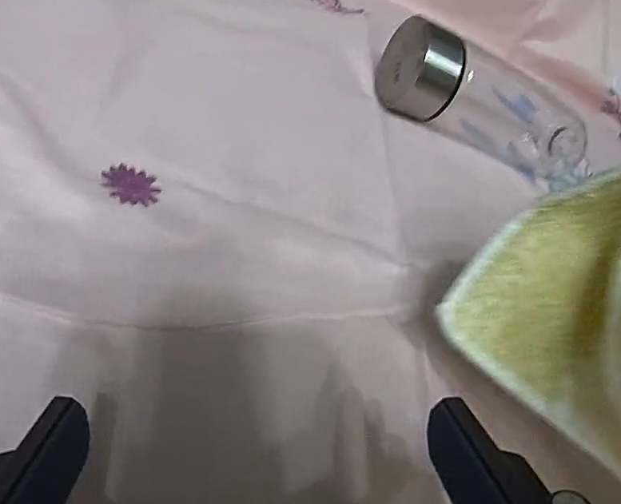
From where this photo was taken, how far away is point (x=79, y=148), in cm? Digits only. 18.1
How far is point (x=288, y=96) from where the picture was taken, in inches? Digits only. 10.5
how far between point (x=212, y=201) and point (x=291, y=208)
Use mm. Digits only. 35
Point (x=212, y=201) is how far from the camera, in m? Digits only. 0.195
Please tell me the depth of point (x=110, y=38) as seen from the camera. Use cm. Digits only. 23.2
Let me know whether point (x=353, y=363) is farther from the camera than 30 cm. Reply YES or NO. NO
